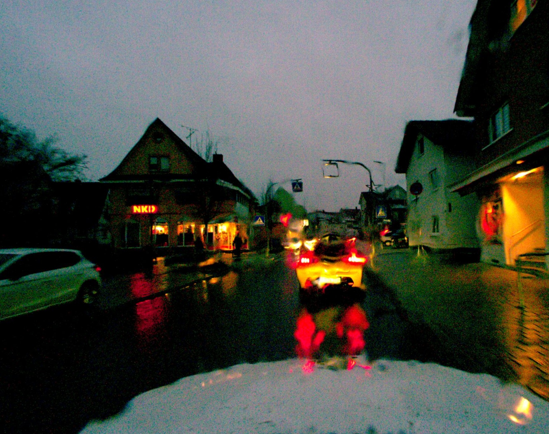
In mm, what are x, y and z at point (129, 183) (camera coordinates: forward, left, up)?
(34482, 13282, 3011)

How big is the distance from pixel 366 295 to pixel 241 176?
790 inches

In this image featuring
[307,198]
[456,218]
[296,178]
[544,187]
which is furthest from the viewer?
[307,198]

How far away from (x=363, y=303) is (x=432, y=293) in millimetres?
1778

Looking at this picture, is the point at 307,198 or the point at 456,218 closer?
the point at 456,218

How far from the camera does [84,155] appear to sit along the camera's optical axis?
586 inches

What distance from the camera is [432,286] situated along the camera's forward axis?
850 cm

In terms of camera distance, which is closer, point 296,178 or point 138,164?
point 296,178

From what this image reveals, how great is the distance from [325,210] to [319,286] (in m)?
1.85

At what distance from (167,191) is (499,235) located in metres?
29.5

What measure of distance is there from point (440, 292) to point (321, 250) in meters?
3.07

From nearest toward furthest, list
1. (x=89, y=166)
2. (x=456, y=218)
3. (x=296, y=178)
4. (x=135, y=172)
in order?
(x=89, y=166) < (x=456, y=218) < (x=296, y=178) < (x=135, y=172)

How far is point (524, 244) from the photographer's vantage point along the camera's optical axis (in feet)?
33.0

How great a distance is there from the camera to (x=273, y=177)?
26919 millimetres

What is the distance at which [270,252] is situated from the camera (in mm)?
30332

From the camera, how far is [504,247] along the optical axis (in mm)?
10688

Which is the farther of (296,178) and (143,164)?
(143,164)

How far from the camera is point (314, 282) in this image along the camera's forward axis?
26.5ft

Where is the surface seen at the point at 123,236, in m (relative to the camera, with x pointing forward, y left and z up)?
(33.27, 13.44, -1.83)

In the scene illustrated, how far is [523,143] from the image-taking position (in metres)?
7.49

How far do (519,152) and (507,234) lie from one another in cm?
367

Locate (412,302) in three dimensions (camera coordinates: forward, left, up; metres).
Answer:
(6.88, -3.01, -1.85)

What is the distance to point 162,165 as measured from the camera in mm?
34570
